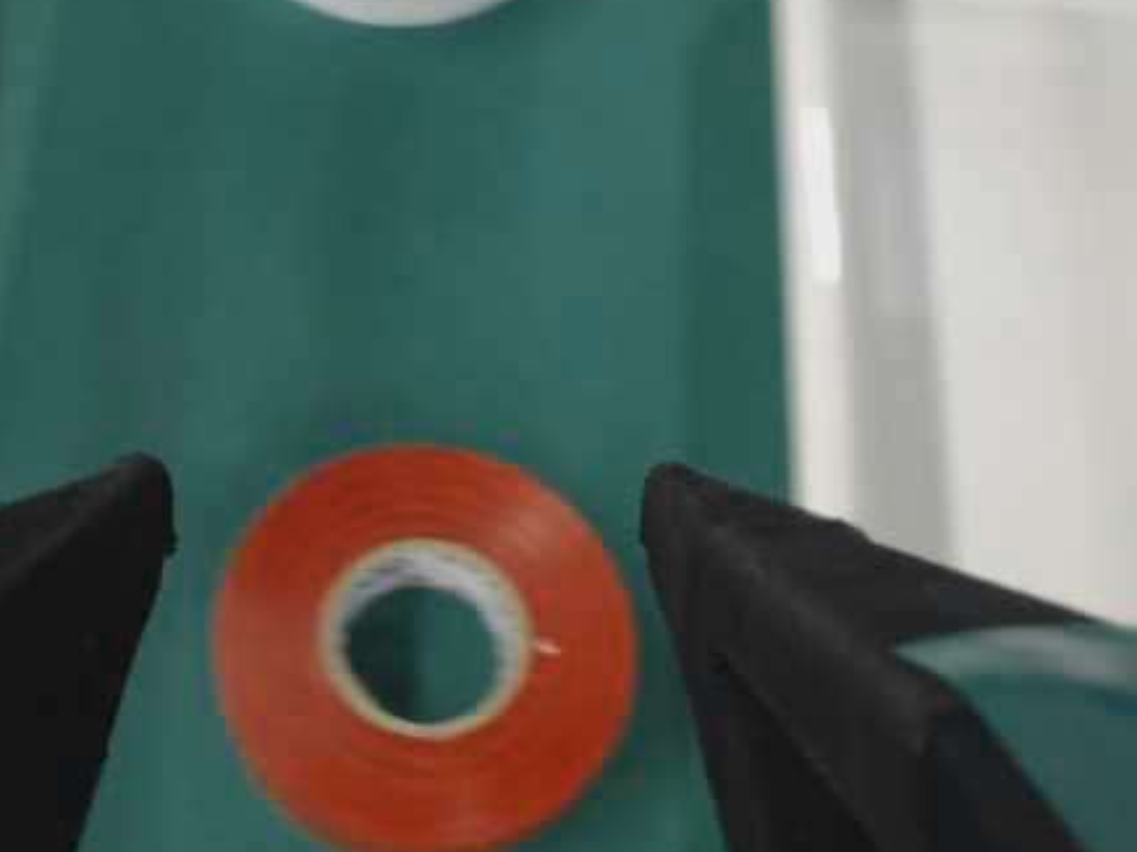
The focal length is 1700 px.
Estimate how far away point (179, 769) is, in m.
0.305
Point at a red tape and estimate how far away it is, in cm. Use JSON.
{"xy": [423, 777], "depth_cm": 29.0}
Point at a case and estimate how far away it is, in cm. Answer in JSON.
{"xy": [1057, 184], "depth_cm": 37.5}
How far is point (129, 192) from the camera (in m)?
0.355
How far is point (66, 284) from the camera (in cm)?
34.4
